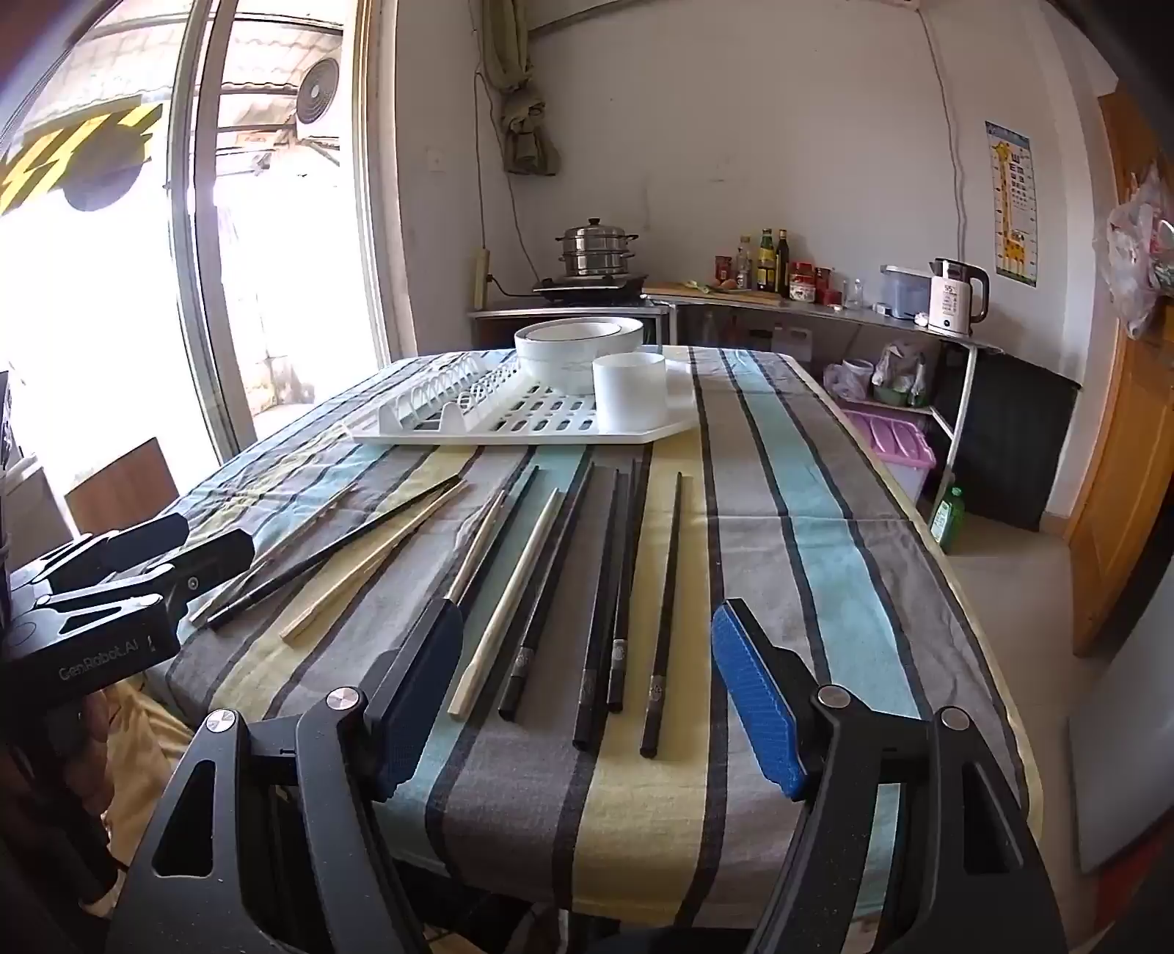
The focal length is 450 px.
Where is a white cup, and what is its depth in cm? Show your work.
Position in the image: (629, 382)
Opposite edges: (595, 396), (667, 388)
Apparent size = sqrt((667 - 595)**2 + (396 - 388)**2) = 72 px
Actual size ~ 6.5 cm
Distance from the camera = focal length * actual size / apparent size = 450 * 6.5 / 72 = 40.6 cm
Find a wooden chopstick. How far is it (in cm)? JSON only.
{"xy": [475, 674], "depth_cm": 19.5}
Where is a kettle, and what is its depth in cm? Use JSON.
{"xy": [943, 316], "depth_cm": 95.2}
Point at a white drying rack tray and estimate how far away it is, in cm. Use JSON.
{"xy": [499, 392], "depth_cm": 52.2}
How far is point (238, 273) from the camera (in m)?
1.927
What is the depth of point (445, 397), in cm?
54.6
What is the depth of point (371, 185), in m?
1.081
